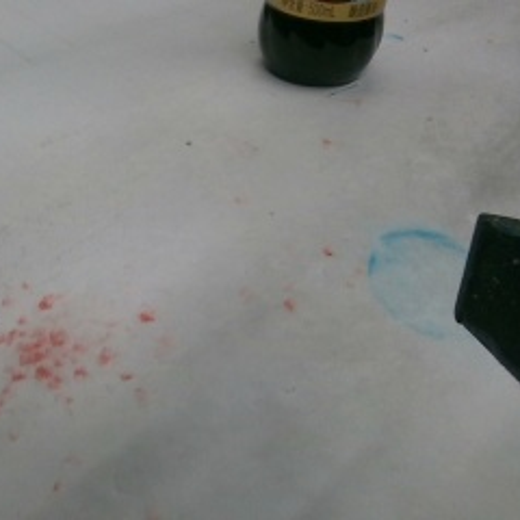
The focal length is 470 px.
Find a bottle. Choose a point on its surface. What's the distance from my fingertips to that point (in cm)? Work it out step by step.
Where the fingertips would meet: at (222, 239), depth ≈ 10.8 cm
Bottle: at (321, 35), depth ≈ 23.0 cm
Ahead = object depth - fingertip depth = 23.0 - 10.8 = 12.2 cm
Right of the fingertips ≈ 5.4 cm
Down from the fingertips ≈ -10.6 cm
Straight-line distance = sqrt(ahead^2 + right^2 + down^2) = sqrt(12.2^2 + 5.4^2 + (-10.6)^2) = 17.0 cm
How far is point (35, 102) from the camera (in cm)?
23.6
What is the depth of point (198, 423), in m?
0.126
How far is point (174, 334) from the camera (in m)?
0.145
